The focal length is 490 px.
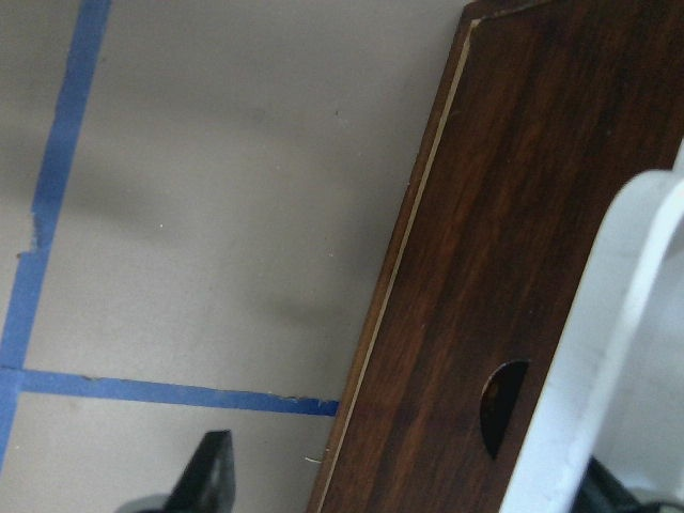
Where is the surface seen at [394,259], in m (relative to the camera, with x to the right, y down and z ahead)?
(0.025, 0.003, 0.265)

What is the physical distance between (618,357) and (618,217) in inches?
1.31

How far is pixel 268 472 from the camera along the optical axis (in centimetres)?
27.1

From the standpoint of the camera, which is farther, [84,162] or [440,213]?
[440,213]

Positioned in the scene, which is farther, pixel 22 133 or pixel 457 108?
pixel 457 108

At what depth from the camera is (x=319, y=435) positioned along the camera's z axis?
280 millimetres

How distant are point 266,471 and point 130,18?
23.0cm

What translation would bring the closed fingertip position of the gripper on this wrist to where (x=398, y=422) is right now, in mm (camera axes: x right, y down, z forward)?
(13, 20, 74)

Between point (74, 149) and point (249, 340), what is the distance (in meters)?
0.117

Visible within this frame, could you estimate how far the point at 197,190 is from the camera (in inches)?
8.74

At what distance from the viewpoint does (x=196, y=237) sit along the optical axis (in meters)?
0.226

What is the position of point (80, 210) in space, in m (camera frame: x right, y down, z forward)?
(-0.110, -0.018, 0.203)

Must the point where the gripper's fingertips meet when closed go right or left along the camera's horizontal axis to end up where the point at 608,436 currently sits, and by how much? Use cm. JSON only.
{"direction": "right", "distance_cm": 7.4}

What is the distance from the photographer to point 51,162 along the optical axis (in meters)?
0.195

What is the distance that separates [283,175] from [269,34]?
0.063 metres

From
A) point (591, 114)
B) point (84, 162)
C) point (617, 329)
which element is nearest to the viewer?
point (617, 329)

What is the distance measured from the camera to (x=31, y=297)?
0.664 feet

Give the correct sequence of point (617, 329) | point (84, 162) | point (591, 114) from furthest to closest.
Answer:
point (84, 162) > point (591, 114) > point (617, 329)

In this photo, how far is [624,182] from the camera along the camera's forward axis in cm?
16.1

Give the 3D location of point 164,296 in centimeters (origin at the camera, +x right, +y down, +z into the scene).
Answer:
(-8.4, 2.0, 22.6)

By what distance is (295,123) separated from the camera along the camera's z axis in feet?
0.771

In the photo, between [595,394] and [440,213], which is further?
[440,213]

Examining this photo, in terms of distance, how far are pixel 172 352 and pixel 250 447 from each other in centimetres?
7.1

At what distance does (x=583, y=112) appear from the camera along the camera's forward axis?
18.1cm

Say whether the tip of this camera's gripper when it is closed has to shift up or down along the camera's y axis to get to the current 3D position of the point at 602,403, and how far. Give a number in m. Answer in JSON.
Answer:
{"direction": "up", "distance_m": 0.025}

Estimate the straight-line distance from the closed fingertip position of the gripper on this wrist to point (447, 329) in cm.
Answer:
7.3

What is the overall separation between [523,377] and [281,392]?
13.3 cm
